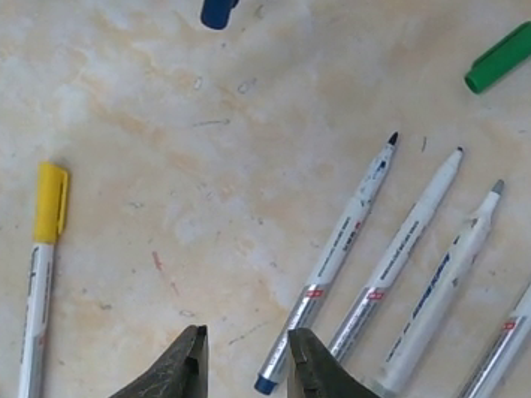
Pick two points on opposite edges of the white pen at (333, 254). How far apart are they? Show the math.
True span ≈ 13.6 cm
Opposite edges: (262, 393), (396, 132)
Span in pixels = √((396 − 262)² + (393 − 132)²) = 293 px
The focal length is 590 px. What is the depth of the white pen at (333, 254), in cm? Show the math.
Depth = focal length × true span / span in pixels = 590 × 13.6 / 293 = 27.4 cm
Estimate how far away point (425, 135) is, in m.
0.27
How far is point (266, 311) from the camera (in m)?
0.28
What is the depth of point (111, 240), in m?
0.30
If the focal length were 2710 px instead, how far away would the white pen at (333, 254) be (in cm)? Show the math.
Depth = focal length × true span / span in pixels = 2710 × 13.6 / 293 = 125.8 cm
